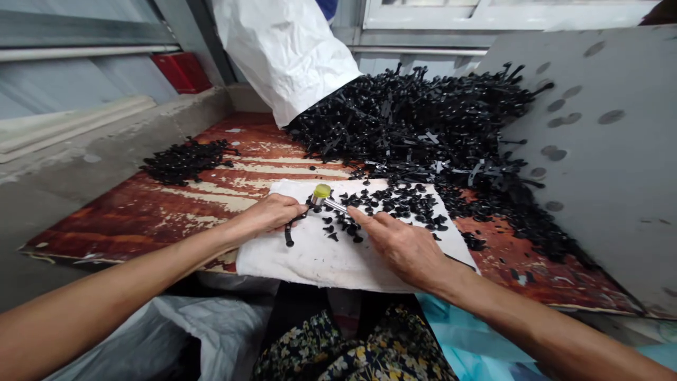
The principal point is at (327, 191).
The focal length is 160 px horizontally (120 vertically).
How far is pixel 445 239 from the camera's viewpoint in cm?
26.1

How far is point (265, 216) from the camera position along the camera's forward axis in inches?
7.68

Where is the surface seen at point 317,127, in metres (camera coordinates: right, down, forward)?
(-0.028, -0.242, 0.470)

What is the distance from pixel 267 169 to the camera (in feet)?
1.430

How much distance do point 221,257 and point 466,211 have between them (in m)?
0.457

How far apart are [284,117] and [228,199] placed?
33.2 centimetres

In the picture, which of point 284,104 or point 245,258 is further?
point 284,104

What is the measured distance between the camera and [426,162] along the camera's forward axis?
36.7 cm

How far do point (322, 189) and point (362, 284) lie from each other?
18.3 centimetres

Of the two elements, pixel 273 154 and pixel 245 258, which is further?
pixel 273 154

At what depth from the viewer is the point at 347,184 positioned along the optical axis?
361 mm

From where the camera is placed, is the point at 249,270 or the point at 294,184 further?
the point at 294,184

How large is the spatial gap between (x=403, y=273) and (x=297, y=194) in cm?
24.5

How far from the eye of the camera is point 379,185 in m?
0.356

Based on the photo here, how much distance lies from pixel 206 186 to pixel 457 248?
0.519m

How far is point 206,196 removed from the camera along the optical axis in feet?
1.193

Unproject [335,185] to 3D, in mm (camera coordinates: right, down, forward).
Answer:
(18, -18, 362)

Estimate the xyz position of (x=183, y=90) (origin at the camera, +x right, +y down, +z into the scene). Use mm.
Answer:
(-523, -491, 598)

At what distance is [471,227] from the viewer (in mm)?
303

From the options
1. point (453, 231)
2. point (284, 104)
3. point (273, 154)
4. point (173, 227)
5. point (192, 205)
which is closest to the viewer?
point (453, 231)

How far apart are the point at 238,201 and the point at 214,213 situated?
0.051 meters

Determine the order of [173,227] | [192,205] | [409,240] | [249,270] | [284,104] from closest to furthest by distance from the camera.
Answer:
[409,240] → [249,270] → [173,227] → [192,205] → [284,104]

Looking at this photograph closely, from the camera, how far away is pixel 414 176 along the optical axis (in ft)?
1.218
